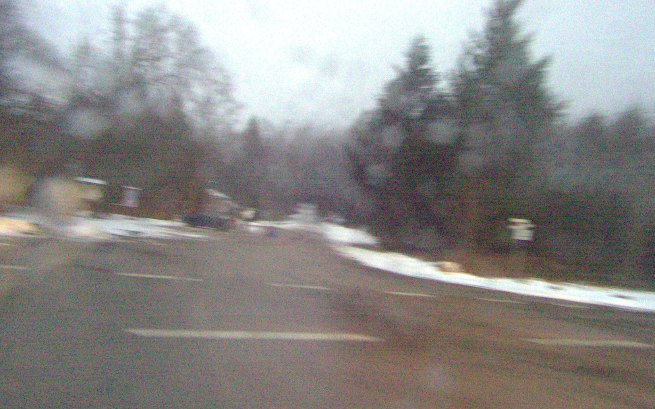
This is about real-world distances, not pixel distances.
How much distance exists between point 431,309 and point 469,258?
12153 millimetres

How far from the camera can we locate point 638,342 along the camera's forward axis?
7403mm

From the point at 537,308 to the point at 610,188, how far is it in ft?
70.0

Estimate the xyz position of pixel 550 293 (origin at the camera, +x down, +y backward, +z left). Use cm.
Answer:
(313, -1421, -818)

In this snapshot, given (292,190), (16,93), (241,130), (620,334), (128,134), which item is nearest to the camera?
(620,334)

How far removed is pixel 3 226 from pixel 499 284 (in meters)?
17.8

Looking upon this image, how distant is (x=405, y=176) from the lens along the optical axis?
100 feet

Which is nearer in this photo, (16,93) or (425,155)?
(16,93)

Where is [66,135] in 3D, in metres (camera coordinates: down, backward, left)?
(-4.04, -24.34, 16.04)

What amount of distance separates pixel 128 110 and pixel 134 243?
49.0 feet

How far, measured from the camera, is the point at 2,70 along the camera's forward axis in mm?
16813

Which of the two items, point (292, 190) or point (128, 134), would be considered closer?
point (128, 134)

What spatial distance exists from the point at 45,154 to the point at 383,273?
62.5 feet

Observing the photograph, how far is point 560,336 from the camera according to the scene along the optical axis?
6996 mm

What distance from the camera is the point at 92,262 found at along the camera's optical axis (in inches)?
339

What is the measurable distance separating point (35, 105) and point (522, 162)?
32080 mm

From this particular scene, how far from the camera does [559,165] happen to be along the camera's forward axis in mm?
33150

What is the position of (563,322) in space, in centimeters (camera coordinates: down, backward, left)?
(249, -845, -517)

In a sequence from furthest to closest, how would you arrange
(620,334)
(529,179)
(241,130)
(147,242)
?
1. (241,130)
2. (529,179)
3. (147,242)
4. (620,334)

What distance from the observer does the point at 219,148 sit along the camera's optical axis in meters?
34.7

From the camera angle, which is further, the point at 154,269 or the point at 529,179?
the point at 529,179

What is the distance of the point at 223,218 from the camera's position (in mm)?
29512

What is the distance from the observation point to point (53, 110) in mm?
17351
